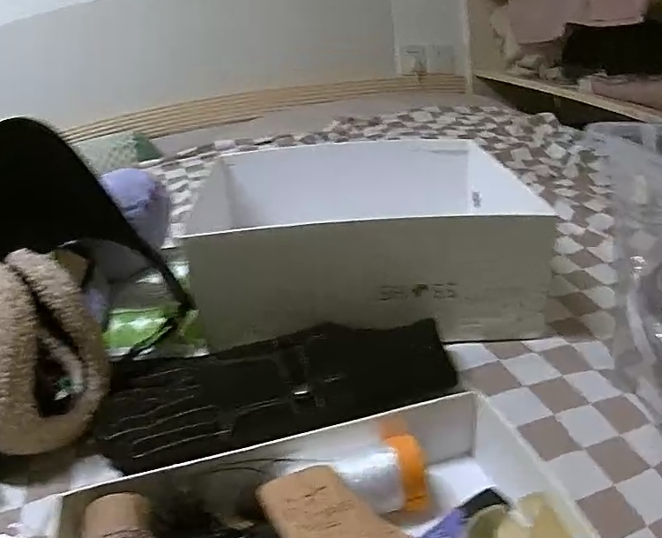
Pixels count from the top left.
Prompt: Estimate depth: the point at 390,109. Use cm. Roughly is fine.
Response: Estimated at 127 centimetres.

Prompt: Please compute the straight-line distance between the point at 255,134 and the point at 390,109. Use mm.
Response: approx 338 millimetres

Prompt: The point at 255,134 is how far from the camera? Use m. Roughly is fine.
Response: 1.14 metres or so.

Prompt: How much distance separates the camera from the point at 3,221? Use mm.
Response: Maybe 379 millimetres.

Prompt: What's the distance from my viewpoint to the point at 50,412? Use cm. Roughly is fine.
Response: Roughly 34 centimetres from the viewpoint.

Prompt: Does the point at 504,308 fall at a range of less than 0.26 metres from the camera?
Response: no

